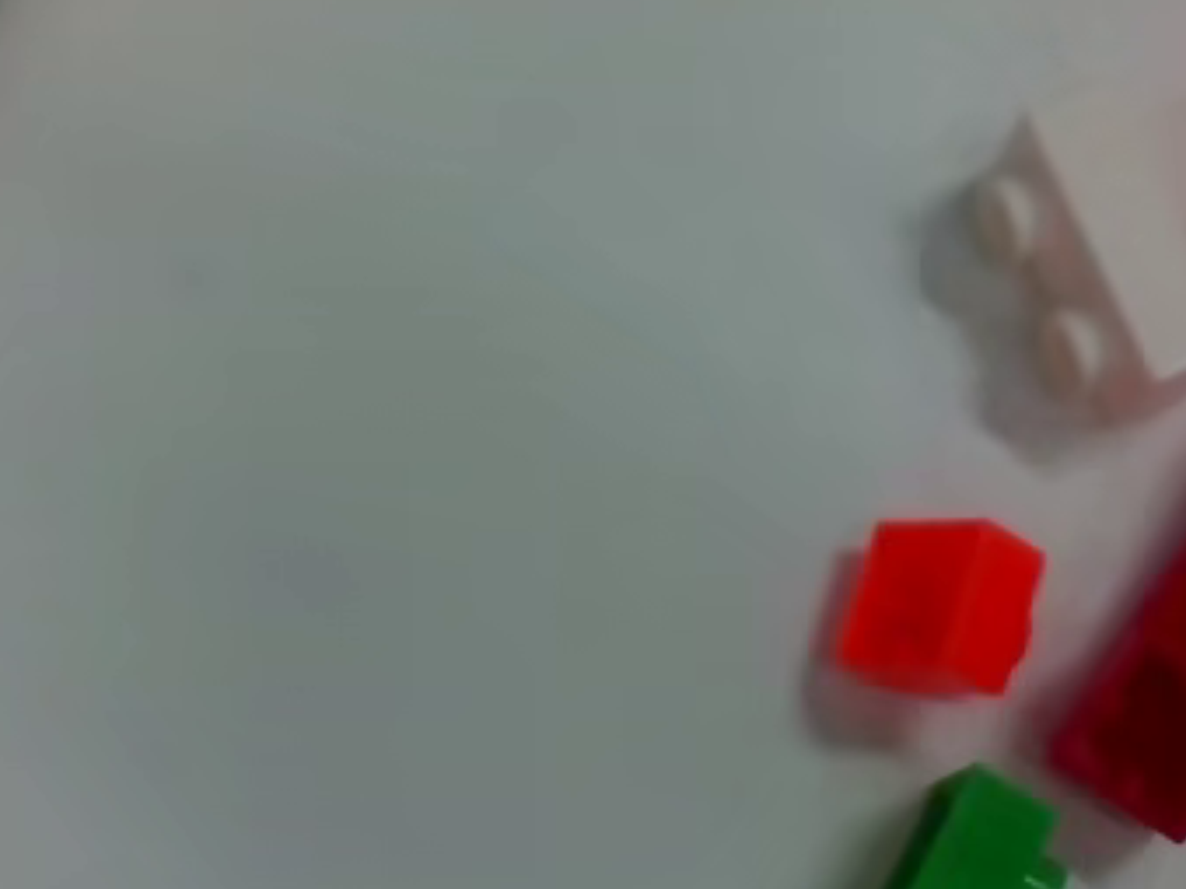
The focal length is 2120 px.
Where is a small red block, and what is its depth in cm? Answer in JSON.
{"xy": [942, 596], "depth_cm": 21.2}
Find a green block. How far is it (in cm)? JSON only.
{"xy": [974, 883], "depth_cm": 20.6}
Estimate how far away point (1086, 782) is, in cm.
21.1
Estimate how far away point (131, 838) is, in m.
0.220
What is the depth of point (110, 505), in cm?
22.7
